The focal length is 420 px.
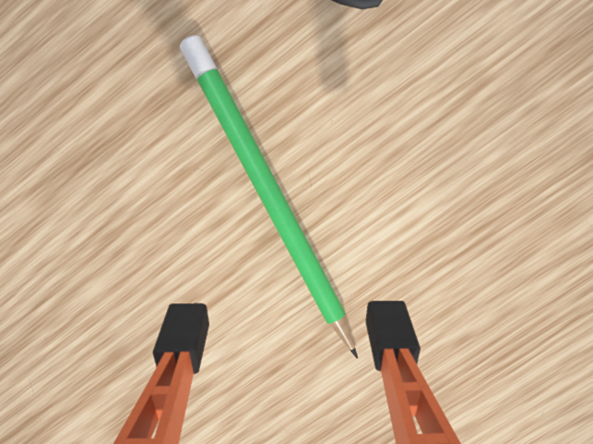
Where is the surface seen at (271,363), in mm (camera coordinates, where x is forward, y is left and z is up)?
(188, 11, -64)

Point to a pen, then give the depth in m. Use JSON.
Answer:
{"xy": [266, 186], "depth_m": 0.166}

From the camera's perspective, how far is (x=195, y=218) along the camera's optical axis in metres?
0.179

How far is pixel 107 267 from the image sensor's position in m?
0.183

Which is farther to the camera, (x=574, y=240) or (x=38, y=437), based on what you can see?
(x=38, y=437)

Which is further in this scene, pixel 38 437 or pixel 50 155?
pixel 38 437

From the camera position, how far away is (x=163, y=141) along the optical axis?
17.4cm

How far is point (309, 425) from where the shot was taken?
0.628 ft

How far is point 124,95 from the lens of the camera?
17.2 centimetres

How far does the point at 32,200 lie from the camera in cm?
18.0

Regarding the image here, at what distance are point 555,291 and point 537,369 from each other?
0.118 ft

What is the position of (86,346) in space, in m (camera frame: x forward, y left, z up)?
(0.189, 0.095, -0.057)

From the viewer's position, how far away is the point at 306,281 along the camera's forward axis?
0.569 feet

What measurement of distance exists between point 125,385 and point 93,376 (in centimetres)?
1.5

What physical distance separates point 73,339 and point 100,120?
0.099 meters

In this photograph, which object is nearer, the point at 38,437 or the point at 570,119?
the point at 570,119

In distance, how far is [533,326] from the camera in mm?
181

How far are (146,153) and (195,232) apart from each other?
0.129 feet
